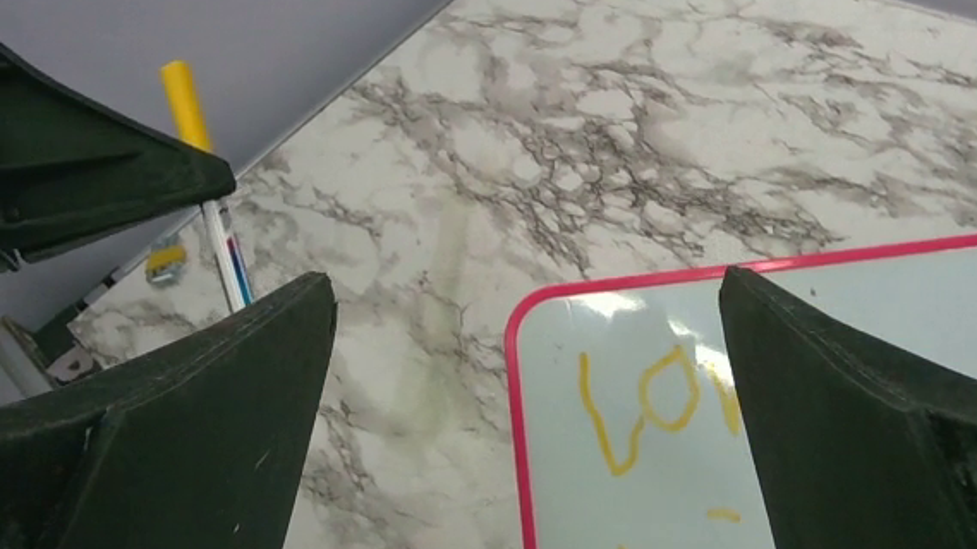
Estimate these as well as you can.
the whiteboard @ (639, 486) along-axis offset from the fingertips	0.5 inches
